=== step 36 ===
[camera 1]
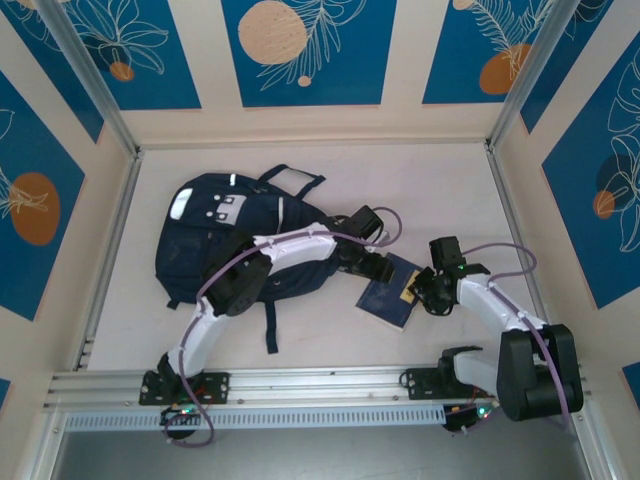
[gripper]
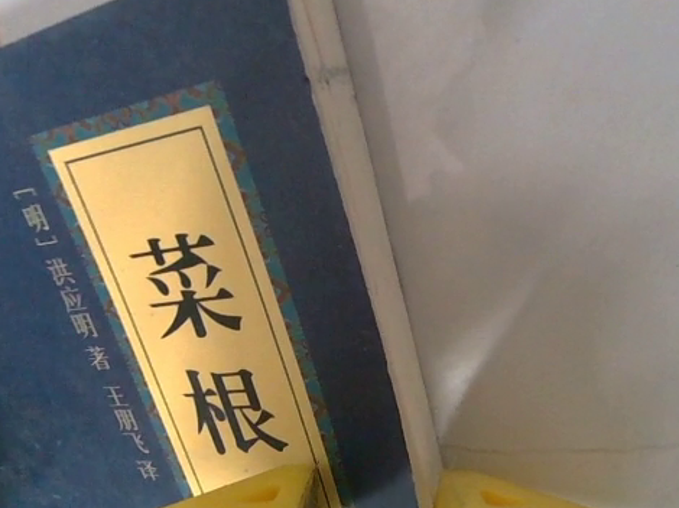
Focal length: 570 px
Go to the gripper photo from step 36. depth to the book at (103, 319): 0.09 meters
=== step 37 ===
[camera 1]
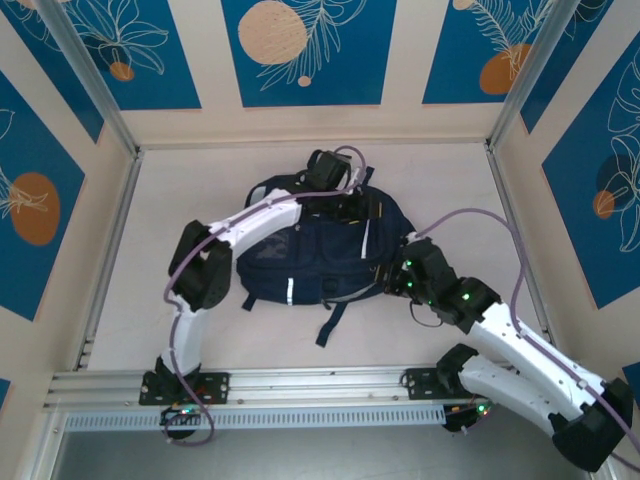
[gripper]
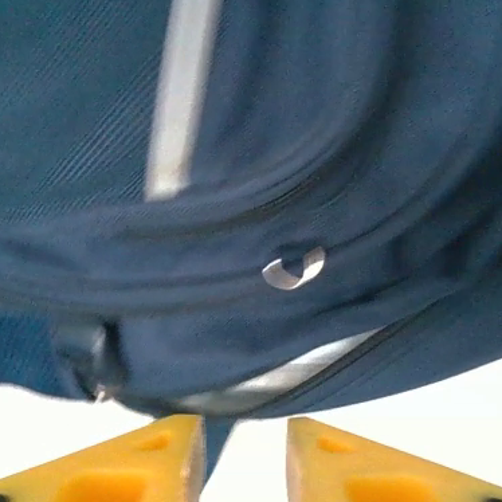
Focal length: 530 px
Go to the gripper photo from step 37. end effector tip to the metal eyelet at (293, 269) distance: 0.06 meters
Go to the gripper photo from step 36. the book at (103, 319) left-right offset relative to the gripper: left: 0.04 meters
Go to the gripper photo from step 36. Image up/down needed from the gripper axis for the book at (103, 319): up
